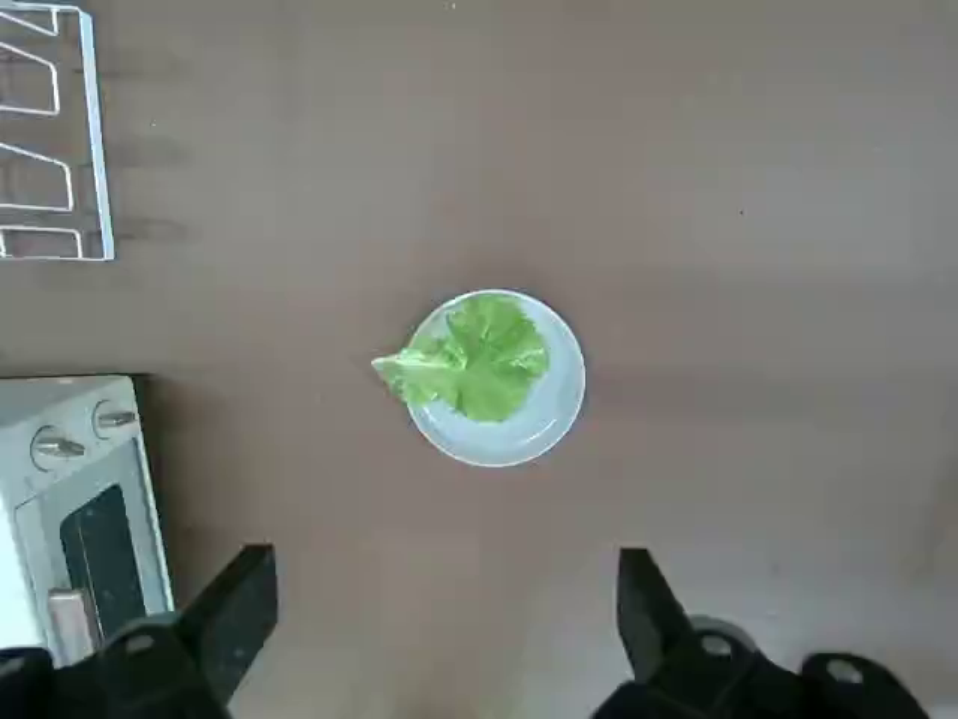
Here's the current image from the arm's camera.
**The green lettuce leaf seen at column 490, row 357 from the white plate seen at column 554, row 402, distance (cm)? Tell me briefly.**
Around 8 cm.

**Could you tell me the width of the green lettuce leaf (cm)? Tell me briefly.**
Somewhere near 14 cm.

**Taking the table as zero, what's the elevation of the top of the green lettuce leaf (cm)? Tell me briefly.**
It reaches 2 cm.

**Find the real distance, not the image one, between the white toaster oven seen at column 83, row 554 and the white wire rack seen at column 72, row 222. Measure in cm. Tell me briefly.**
Estimated: 33 cm.

